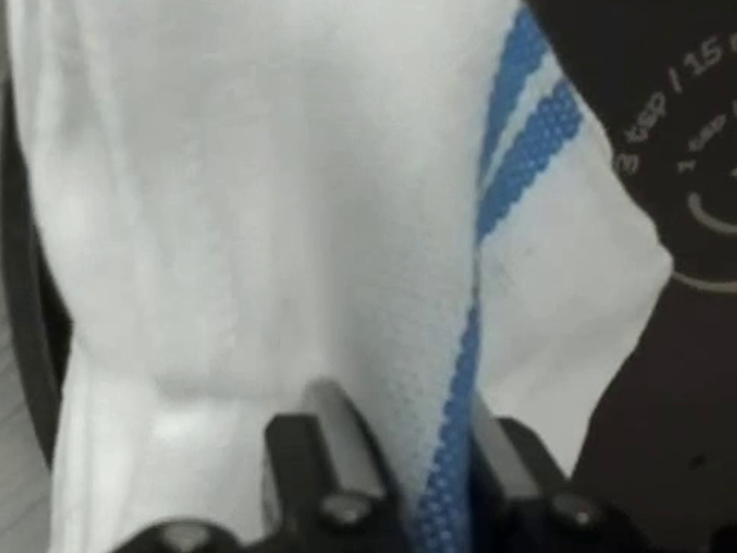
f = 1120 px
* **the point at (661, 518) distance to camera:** 29 centimetres
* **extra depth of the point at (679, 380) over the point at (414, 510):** 13 centimetres
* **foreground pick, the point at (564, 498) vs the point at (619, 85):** the point at (564, 498)
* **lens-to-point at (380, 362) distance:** 15 centimetres
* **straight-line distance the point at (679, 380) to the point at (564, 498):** 15 centimetres
